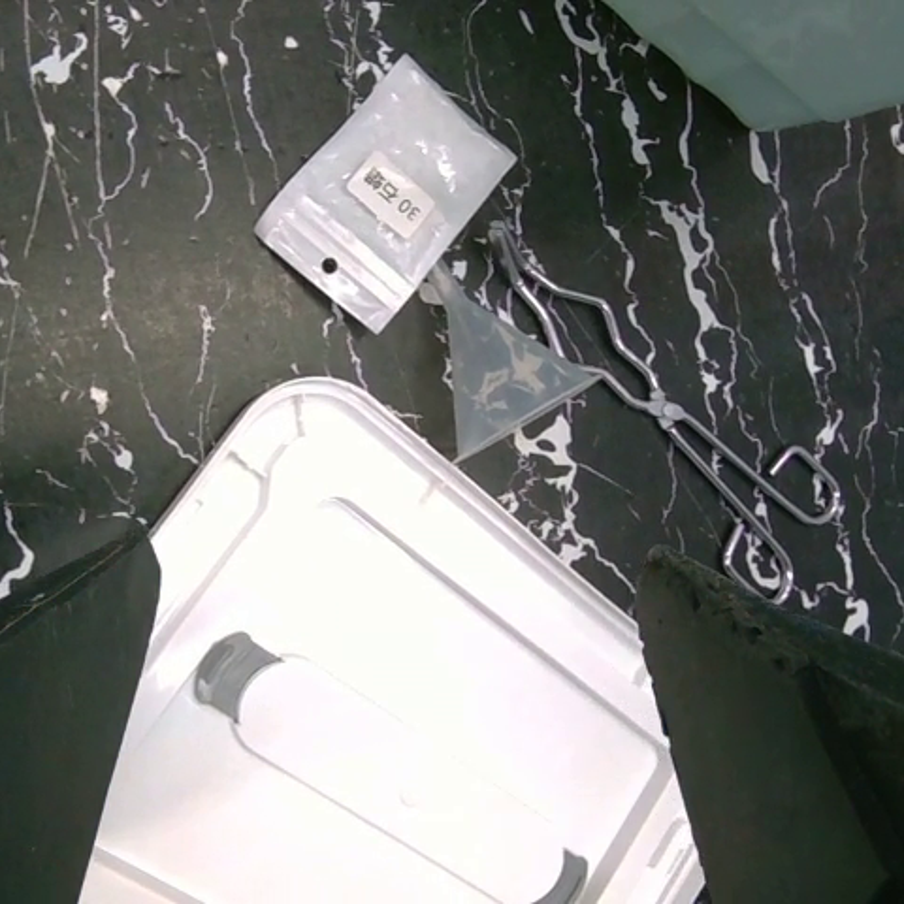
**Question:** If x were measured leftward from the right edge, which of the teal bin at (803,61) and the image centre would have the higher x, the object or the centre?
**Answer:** the centre

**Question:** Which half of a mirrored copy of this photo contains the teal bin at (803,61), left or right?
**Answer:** left

